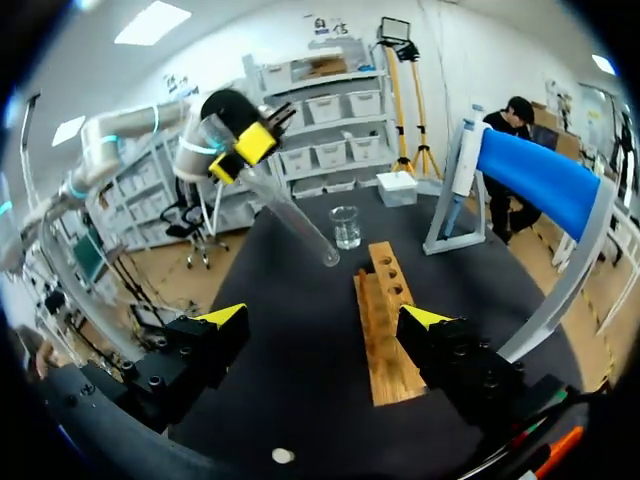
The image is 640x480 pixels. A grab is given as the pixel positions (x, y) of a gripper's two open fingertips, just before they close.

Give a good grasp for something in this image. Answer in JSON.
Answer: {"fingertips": [[327, 228], [363, 222]]}

